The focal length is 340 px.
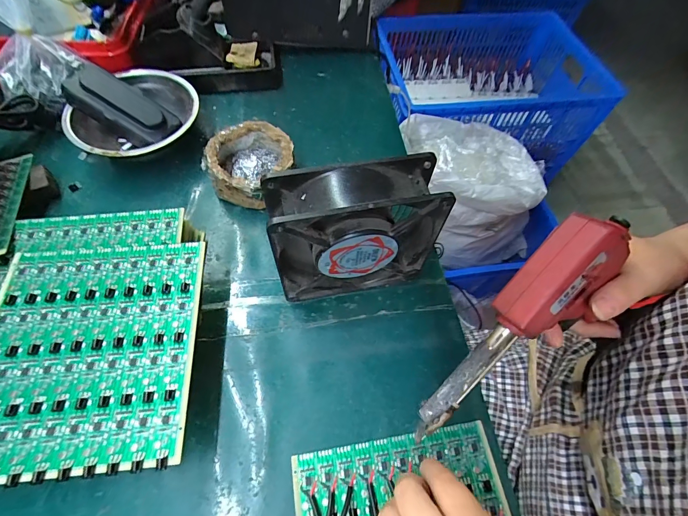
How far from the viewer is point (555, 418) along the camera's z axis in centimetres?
32.5

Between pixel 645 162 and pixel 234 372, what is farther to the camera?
pixel 645 162

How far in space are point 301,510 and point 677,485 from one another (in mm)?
211

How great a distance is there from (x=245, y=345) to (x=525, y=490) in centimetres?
30.0

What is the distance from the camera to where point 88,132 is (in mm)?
350

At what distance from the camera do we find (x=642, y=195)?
1.501 m

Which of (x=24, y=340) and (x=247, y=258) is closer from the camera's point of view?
(x=24, y=340)

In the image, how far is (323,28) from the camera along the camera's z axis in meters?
0.435

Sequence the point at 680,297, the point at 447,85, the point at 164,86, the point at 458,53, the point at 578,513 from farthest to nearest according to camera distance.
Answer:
1. the point at 458,53
2. the point at 447,85
3. the point at 164,86
4. the point at 578,513
5. the point at 680,297

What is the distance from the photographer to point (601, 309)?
8.29 inches

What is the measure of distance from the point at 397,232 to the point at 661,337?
0.179 meters

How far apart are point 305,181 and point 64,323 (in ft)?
0.645

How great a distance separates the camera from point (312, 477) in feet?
0.779

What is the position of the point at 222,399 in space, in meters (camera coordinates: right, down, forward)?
(-0.093, 0.107, 0.259)

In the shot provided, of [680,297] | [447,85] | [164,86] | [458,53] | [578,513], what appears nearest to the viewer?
[680,297]

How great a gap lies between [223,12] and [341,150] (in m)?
0.217

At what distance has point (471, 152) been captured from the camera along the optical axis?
2.683 feet

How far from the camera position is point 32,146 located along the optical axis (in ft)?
1.159

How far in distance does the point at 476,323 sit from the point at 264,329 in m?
0.787

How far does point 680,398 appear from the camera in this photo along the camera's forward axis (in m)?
0.189

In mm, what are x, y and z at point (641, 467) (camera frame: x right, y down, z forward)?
(170, 120, 195)

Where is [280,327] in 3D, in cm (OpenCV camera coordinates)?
(-5.3, 5.9, 28.7)

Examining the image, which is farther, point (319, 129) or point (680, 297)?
point (319, 129)
